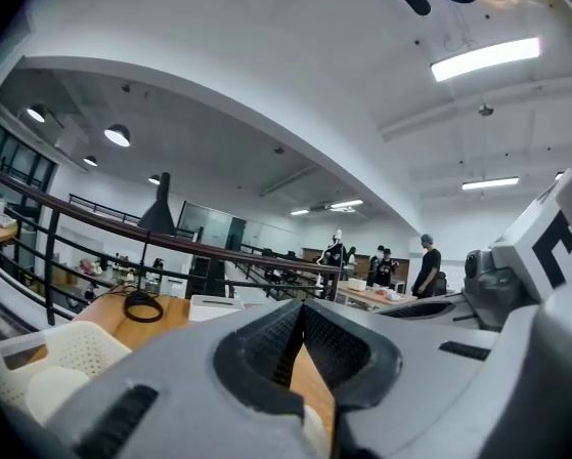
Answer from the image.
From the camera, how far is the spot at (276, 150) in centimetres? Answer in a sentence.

I'd estimate 270 cm.

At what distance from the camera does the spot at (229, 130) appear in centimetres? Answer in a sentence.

The depth is 307 cm.

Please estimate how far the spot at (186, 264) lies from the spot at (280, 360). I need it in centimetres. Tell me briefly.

Roughly 524 cm in a straight line.

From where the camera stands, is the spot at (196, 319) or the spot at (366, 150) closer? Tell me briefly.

Closer: the spot at (196, 319)

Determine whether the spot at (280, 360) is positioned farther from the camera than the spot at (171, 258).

No

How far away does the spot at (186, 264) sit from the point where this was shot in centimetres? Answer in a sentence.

The depth is 426 cm.

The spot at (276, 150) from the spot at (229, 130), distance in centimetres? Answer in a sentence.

It's about 140 cm.

